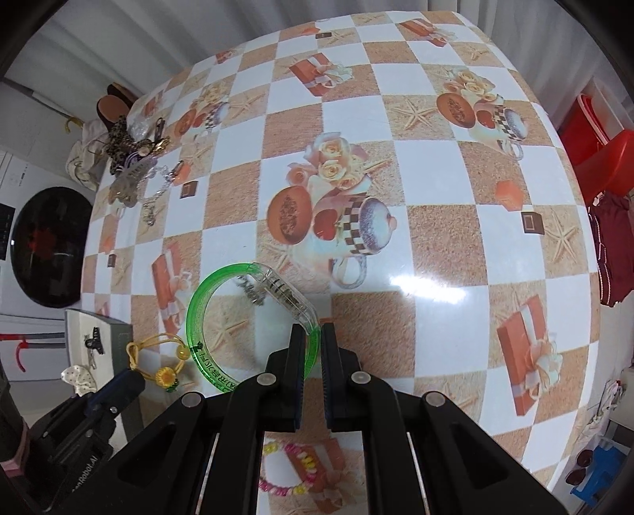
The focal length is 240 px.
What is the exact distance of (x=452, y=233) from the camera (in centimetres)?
16.5

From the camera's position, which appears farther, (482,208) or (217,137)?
(217,137)

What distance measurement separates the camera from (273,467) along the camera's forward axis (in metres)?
0.174

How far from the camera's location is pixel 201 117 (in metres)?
0.266

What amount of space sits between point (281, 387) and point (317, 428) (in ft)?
0.436

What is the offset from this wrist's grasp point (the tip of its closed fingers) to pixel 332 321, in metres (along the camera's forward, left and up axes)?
(0.052, -0.015, -0.002)

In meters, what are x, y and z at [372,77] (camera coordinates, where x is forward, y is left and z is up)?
(0.204, -0.069, 0.218)

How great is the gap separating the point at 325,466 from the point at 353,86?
1.243ft

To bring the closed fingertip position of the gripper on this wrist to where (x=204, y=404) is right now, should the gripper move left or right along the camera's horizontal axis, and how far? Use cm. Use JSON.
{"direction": "left", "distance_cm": 3.5}

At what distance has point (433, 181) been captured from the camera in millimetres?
174

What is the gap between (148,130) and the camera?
0.292 metres

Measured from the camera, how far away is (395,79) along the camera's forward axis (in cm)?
19.6

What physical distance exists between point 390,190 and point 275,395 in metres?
0.171

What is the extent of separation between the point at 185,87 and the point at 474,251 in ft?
1.621

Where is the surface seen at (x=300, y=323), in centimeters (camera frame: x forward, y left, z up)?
(12.9, 0.5, -2.8)

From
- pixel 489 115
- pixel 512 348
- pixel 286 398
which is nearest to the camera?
pixel 286 398

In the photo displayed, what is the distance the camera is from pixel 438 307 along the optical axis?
6.34 inches

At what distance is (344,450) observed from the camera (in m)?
0.162

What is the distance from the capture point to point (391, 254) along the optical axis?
6.94 inches

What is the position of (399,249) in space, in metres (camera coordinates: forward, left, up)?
(0.175, -0.067, 0.016)

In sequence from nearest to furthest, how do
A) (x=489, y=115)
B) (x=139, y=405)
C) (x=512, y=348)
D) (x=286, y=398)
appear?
(x=286, y=398) → (x=512, y=348) → (x=489, y=115) → (x=139, y=405)

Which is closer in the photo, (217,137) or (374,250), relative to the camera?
(374,250)

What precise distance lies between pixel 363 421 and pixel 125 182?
0.385 metres

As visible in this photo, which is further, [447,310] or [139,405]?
[139,405]

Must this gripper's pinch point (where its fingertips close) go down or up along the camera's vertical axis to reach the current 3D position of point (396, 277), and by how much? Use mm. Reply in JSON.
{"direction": "up", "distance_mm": 31}

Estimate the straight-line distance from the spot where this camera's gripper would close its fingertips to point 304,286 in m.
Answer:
0.067

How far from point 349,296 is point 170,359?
7.91 inches
